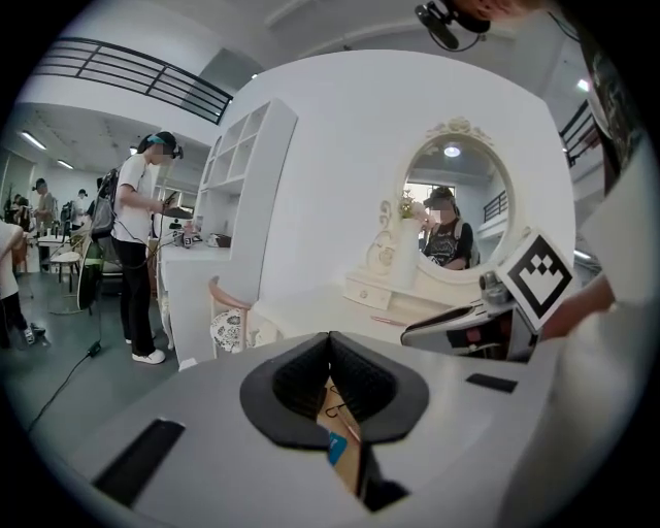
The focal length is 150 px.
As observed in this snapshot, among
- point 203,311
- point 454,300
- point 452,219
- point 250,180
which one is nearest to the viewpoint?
point 454,300

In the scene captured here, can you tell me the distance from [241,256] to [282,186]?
53.4 centimetres

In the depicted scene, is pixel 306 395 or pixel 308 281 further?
pixel 308 281

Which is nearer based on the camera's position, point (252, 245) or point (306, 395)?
point (306, 395)

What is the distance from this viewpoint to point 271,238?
1.01 m

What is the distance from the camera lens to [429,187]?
1.826ft

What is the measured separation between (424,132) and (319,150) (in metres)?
0.58

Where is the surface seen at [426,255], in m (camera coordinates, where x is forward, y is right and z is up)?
(0.538, 0.375, 0.021)

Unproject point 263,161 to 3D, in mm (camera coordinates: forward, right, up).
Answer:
(842, -409, 627)

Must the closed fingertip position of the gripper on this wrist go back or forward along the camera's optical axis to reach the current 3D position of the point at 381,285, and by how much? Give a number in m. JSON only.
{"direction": "forward", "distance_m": 0.403}

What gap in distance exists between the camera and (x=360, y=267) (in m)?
0.67

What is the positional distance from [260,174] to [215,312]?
87.2 centimetres

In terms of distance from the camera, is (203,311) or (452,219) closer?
(452,219)

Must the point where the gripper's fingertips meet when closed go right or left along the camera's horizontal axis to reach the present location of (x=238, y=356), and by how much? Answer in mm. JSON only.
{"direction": "left", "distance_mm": 58}

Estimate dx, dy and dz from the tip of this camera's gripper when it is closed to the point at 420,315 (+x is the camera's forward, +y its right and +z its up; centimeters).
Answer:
(39.0, 32.5, -14.5)

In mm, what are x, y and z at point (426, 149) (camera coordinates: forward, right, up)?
(522, 425, 485)

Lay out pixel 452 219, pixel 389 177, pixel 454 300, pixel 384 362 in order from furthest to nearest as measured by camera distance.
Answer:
pixel 389 177 > pixel 452 219 > pixel 454 300 > pixel 384 362

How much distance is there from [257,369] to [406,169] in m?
0.74

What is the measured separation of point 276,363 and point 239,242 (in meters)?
0.95

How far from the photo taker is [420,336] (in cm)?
14.5

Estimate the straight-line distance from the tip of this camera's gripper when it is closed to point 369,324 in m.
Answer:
0.32

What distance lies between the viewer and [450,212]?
1.711ft

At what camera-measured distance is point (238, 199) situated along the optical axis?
1240 millimetres

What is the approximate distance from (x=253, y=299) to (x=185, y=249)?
57.9 centimetres

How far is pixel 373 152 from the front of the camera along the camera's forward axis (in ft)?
2.14

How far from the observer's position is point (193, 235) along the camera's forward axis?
33.15 inches

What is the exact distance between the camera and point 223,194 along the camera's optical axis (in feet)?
4.06
